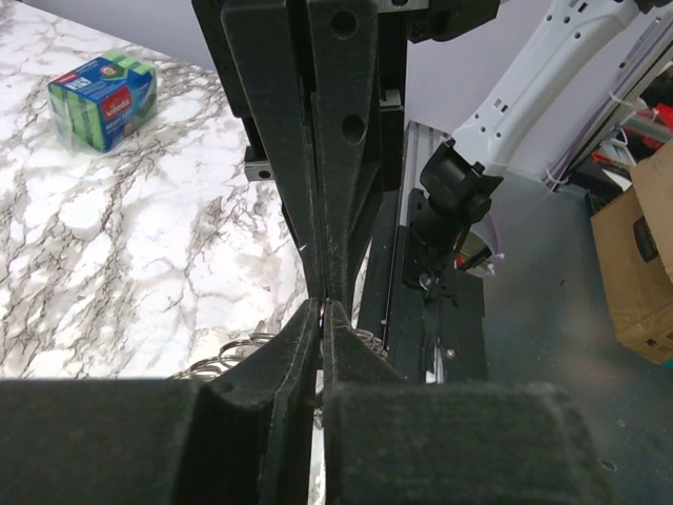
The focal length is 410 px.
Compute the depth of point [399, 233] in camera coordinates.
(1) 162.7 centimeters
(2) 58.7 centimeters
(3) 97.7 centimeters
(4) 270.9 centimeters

(2)

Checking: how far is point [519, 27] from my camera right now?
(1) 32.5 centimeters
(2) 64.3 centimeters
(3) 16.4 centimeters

(2)

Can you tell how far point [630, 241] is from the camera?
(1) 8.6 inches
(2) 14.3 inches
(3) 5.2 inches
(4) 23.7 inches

(4)

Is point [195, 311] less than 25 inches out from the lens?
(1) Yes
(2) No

(1)

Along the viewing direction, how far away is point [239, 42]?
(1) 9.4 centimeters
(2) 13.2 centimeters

(2)

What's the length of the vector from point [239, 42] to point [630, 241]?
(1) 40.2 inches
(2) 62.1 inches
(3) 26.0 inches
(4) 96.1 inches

(3)

